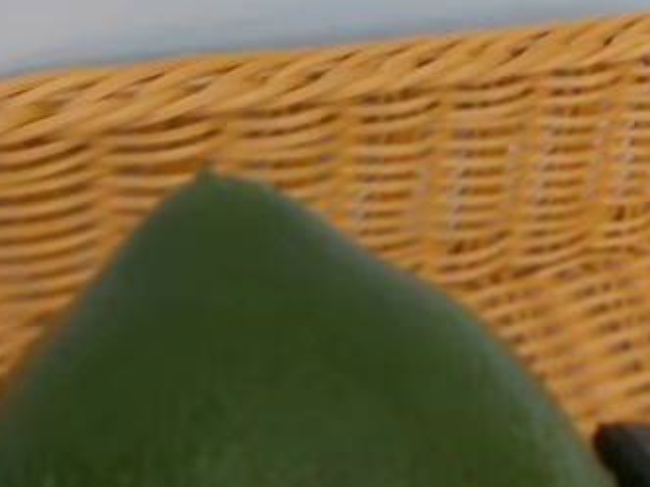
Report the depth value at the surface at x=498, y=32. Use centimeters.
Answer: 27.0cm.
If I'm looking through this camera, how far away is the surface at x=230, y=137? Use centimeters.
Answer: 24.0cm.
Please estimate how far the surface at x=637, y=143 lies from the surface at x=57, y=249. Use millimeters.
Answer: 150mm.
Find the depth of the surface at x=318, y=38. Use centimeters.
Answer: 28.6cm.
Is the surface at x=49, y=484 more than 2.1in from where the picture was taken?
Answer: Yes.
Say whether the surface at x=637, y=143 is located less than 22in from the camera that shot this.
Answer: Yes.
